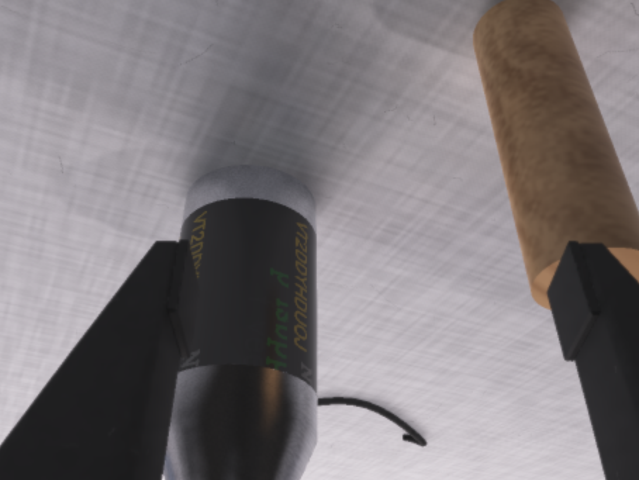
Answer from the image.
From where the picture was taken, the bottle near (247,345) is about 199 millimeters away.
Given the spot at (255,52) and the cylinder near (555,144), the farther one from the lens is the spot at (255,52).
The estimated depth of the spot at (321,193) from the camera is 252 millimeters.
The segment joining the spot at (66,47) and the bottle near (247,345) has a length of 102 millimeters.
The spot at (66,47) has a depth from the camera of 197 millimeters.
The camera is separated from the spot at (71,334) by 339 millimeters.
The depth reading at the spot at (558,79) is 164 millimeters.
